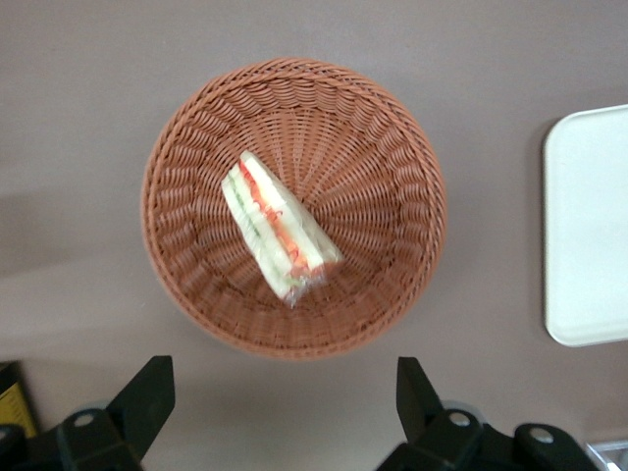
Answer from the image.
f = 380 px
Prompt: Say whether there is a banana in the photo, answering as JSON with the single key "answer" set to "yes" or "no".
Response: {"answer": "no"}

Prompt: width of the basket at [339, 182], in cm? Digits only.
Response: 28.9

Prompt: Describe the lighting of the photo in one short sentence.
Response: The lighting is soft and fairly even, with gentle shadows on the grey surface.

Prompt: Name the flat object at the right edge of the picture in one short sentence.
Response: It is a white tray with rounded corners.

